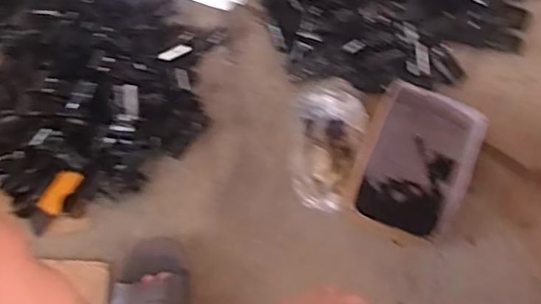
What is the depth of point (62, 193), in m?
0.868
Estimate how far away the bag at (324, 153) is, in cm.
85.7
